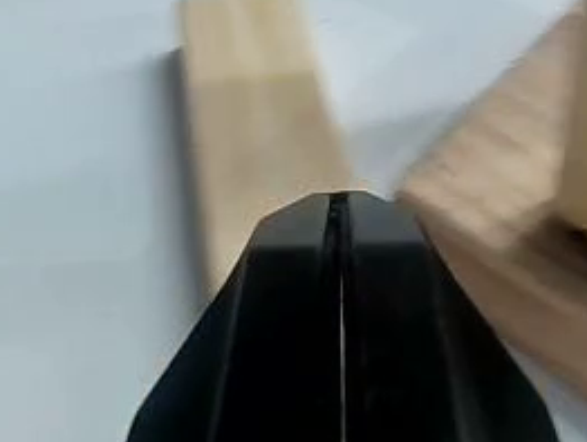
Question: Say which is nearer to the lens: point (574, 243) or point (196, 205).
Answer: point (574, 243)

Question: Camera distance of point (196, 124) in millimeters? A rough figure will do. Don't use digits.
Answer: one hundred sixty-eight millimetres

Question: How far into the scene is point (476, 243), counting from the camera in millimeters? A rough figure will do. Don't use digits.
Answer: one hundred forty millimetres

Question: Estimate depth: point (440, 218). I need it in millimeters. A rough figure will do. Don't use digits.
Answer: one hundred forty-five millimetres

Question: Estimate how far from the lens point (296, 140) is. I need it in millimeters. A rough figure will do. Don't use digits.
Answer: one hundred sixty-five millimetres

